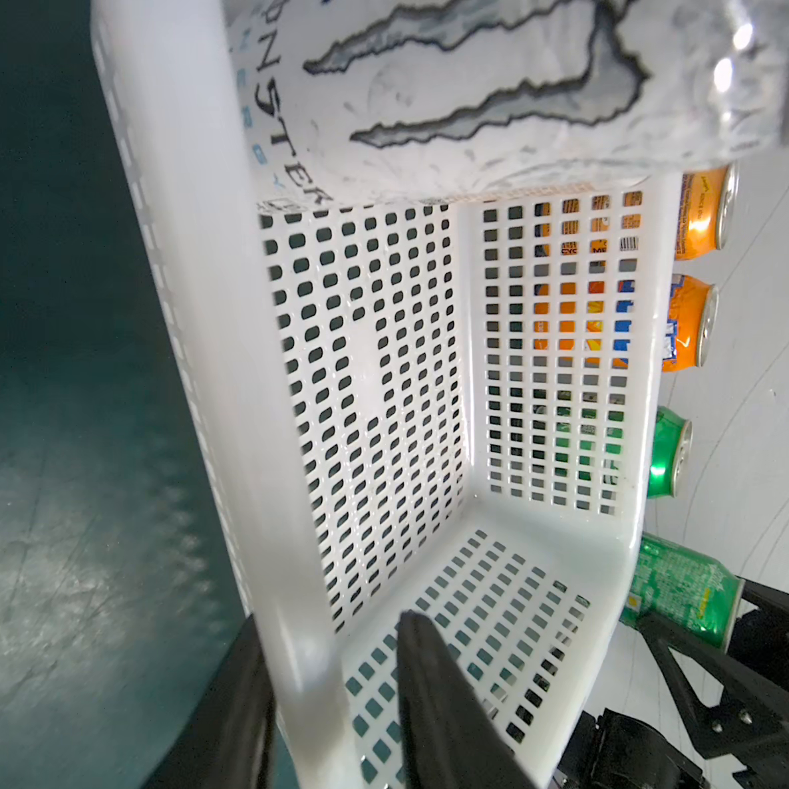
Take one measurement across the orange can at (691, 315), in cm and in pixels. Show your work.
Actual size ≈ 5.6 cm
Endpoints: (686, 368), (695, 279)
Apparent size = sqrt((695 - 686)^2 + (368 - 279)^2) = 89 px
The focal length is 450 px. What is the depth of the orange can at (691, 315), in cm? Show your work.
Distance = focal length * actual size / apparent size = 450 * 5.6 / 89 = 28.3 cm
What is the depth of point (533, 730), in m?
0.238
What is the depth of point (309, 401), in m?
0.198
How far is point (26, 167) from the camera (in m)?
0.121
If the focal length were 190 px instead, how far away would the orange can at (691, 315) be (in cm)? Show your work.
Distance = focal length * actual size / apparent size = 190 * 5.6 / 89 = 12.0 cm
